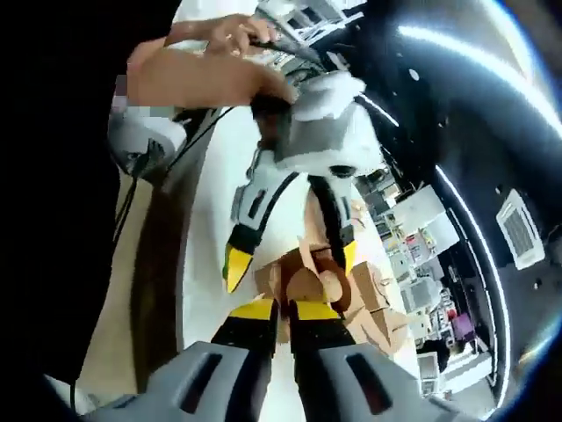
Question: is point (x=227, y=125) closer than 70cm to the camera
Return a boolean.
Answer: true

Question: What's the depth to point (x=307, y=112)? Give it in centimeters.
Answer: Approximately 10.6cm.

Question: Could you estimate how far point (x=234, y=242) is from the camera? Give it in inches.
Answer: The depth is 6.0in.

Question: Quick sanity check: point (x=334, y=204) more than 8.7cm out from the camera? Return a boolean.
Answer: true

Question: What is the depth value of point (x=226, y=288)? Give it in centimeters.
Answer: The camera is 17.7cm from point (x=226, y=288).

